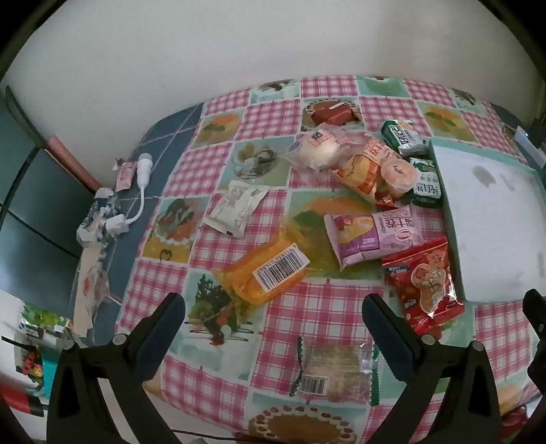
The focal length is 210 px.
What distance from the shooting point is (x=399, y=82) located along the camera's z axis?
33.9 centimetres

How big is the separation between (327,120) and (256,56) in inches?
12.16

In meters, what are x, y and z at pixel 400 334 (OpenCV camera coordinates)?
(0.050, 0.039, 0.064)

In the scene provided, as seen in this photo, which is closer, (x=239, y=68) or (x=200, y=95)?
(x=239, y=68)

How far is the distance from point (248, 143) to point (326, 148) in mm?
179

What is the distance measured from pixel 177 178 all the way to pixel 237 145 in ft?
0.466

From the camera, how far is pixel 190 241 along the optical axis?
308mm

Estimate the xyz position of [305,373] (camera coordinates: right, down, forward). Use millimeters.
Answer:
(32, 130, 164)

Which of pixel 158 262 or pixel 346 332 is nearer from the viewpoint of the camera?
pixel 346 332

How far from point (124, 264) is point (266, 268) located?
1.026 ft

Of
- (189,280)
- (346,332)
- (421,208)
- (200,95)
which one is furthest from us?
(200,95)

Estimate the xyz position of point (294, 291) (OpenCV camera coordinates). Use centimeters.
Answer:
(2.5, 6.3, 22.8)

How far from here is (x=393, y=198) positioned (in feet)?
0.749

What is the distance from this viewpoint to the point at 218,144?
410 millimetres

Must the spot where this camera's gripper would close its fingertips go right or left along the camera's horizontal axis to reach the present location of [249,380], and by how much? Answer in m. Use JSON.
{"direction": "left", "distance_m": 0.025}

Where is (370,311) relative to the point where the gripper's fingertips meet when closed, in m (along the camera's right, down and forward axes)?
(0.048, 0.002, -0.042)

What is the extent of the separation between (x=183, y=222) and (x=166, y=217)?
2.08 inches

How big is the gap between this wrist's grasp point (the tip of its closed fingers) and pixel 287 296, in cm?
10.5

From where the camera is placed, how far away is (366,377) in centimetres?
14.7

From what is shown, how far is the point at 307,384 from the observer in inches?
6.16

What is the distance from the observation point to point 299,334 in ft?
0.667

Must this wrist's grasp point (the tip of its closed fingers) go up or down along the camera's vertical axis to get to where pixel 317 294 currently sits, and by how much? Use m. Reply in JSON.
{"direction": "down", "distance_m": 0.031}

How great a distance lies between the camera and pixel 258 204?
0.973 feet

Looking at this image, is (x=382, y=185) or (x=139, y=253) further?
(x=139, y=253)

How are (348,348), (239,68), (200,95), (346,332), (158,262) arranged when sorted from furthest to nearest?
1. (200,95)
2. (239,68)
3. (158,262)
4. (346,332)
5. (348,348)

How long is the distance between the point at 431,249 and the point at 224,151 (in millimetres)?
388

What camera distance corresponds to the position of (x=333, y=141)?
0.858ft
